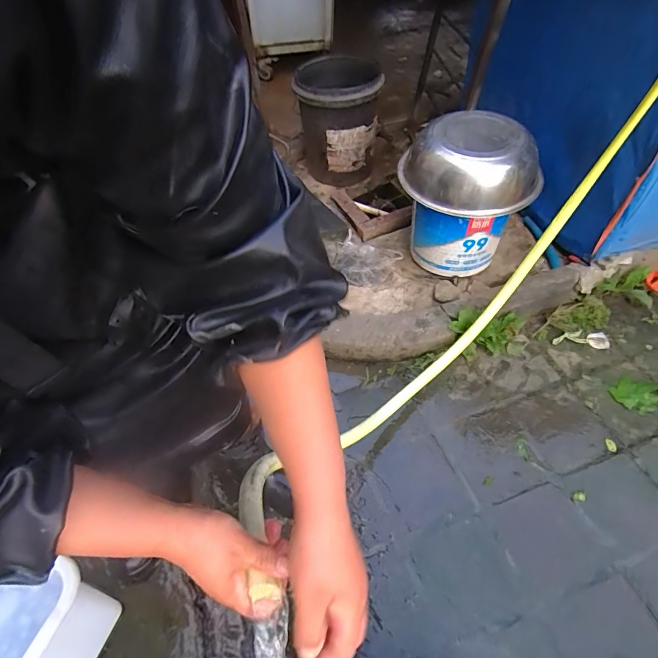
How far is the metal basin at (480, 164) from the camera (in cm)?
97.9
